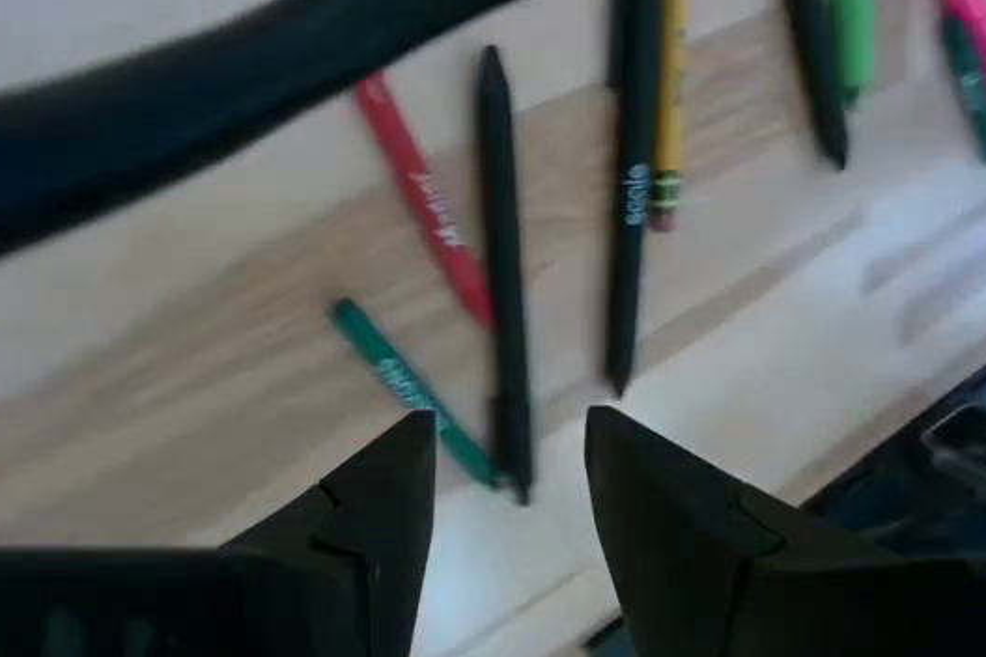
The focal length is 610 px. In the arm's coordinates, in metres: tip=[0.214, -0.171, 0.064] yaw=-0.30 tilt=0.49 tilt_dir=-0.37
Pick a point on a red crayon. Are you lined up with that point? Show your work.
Red crayon: pixel (424, 196)
Spot straight below the gripper: (376, 318)
Offset right in the picture: about 0.016 m
Offset up in the picture: about 0.032 m
Picture right, in the arm's axes = (cos(yaw), sin(yaw)) = (cos(-0.30), sin(-0.30)) = (0.955, -0.296)
Picture up, in the arm's axes = (-sin(yaw), cos(yaw)) = (0.296, 0.955)
Move = offset right * picture right + offset up * picture up = 0.016 * (0.955, -0.296) + 0.032 * (0.296, 0.955) = (0.025, 0.026) m
New position = tip + move = (0.214, -0.171) + (0.025, 0.026) = (0.239, -0.145) m
Length of the move = sqrt(0.025^2 + 0.026^2) = 0.036 m
Lined up (within 0.02 m)? 0.036 >= 0.02, so no
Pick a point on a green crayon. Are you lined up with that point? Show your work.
Green crayon: pixel (378, 353)
Spot straight below the gripper: (376, 318)
Offset right in the picture: about -0.001 m
Offset up in the picture: about -0.010 m
Picture right, in the arm's axes = (cos(yaw), sin(yaw)) = (cos(-0.30), sin(-0.30)) = (0.955, -0.296)
Picture up, in the arm's axes = (-sin(yaw), cos(yaw)) = (0.296, 0.955)
Move = offset right * picture right + offset up * picture up = -0.001 * (0.955, -0.296) + (-0.010) * (0.296, 0.955) = (-0.004, -0.009) m
New position = tip + move = (0.214, -0.171) + (-0.004, -0.009) = (0.210, -0.180) m
Length of the move = sqrt((-0.004)^2 + (-0.009)^2) = 0.010 m
Lined up (within 0.02 m)? 0.010 < 0.02, so yes
